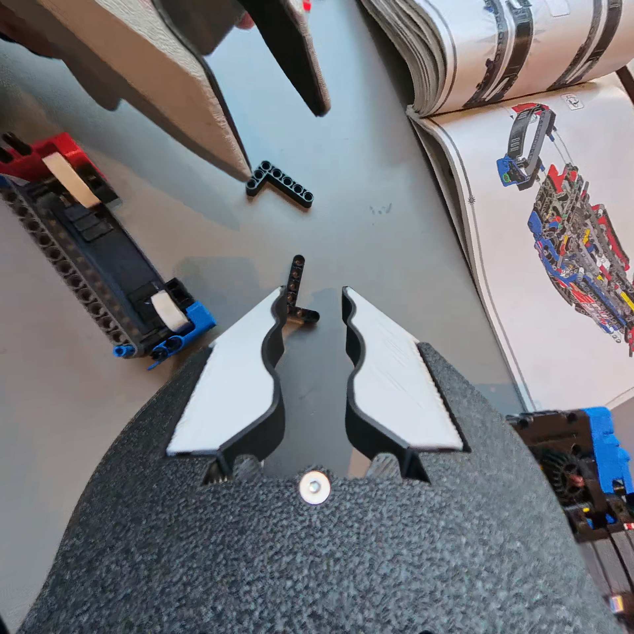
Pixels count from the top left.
Operator: Tell me the distance between the camera and the book located at column 548, row 240. Tell me briefly.
Robot: It's about 20.6 cm away.
Operator: Which is closer to the camera if you compare the point at column 506, row 431 and the long subassembly located at column 96, row 257? Tell me briefly.
Robot: It's the point at column 506, row 431.
Operator: Taking the point at column 353, row 574 as the closer one, how much farther is the point at column 447, row 87? Tell me briefly.
Robot: About 12.7 cm further away.
Operator: How far into the scene is the point at column 173, row 236, counting from the camera? Tell me briefly.
Robot: 15.8 cm from the camera.
Operator: Is the point at column 424, row 440 nearer the camera than the point at column 7, row 451 is?
Robot: Yep.
Operator: Check whether the distance from the camera to the point at column 78, row 334 exceeds 10 cm.
Robot: Yep.
Operator: The car located at column 583, row 463: more than 6 cm from the lens or not?
Robot: Yep.
